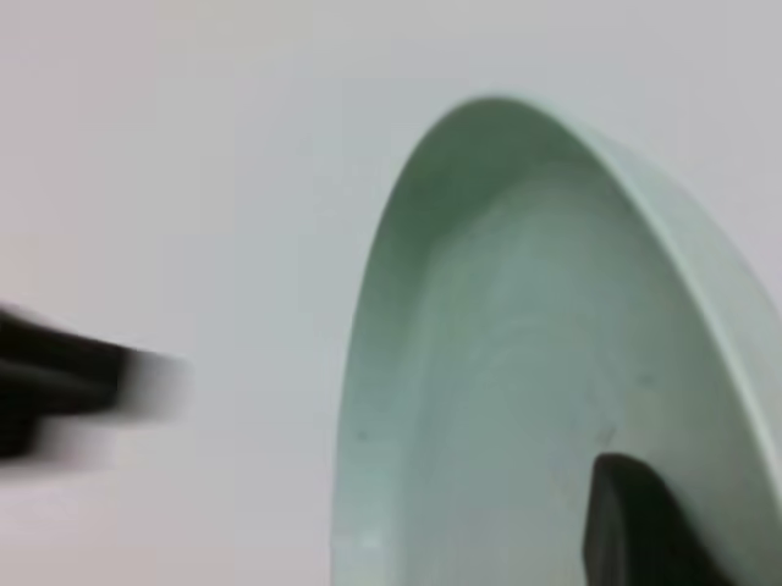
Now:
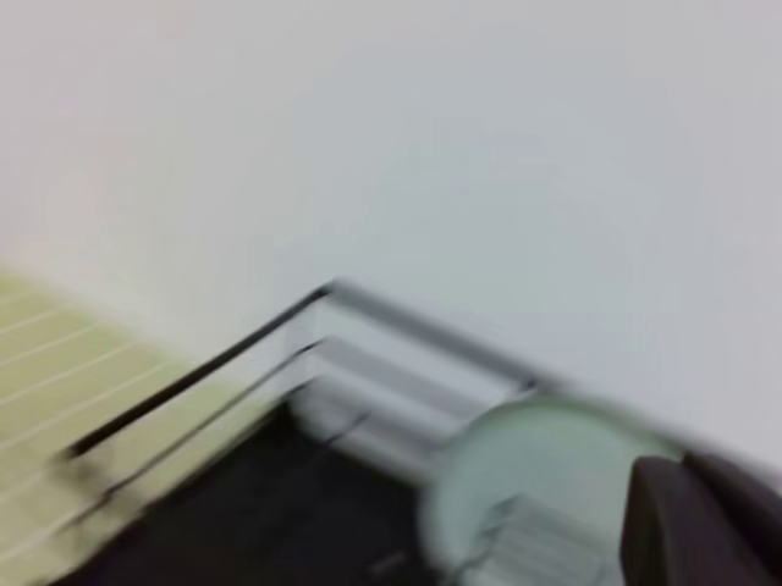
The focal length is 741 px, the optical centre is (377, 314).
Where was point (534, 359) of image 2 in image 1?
out of view
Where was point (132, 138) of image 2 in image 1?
[175, 520]
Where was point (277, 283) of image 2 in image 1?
out of view
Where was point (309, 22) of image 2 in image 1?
[307, 390]
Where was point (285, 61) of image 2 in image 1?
[294, 426]
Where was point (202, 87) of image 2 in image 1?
[228, 462]
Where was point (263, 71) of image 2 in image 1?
[277, 438]
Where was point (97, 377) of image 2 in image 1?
out of view
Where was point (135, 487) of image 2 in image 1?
out of view
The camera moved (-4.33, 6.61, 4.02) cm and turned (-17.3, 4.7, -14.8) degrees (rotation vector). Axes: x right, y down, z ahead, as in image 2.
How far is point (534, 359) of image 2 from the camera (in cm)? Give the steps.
In image 1: out of view, so can't triangulate
Estimated depth ≈ 54.2 cm
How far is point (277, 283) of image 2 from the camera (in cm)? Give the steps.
In image 1: out of view, so can't triangulate
Estimated depth ≈ 59.6 cm
